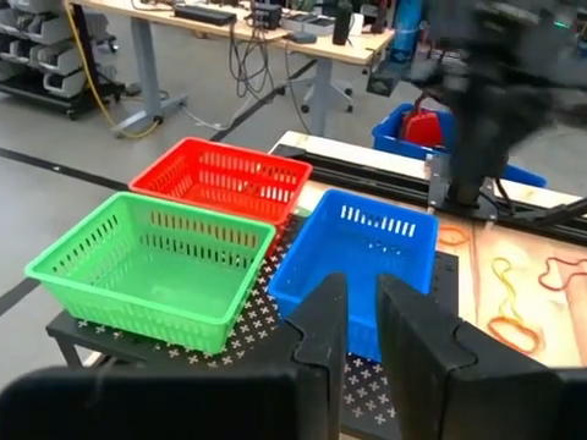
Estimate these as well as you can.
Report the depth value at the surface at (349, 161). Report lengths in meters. 0.8
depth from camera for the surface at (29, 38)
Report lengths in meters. 2.5
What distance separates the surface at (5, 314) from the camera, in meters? 1.5
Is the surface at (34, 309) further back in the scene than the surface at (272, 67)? No.
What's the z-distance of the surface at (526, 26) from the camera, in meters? 0.3
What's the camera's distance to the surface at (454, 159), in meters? 0.3
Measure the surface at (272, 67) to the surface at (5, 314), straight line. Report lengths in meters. 2.9
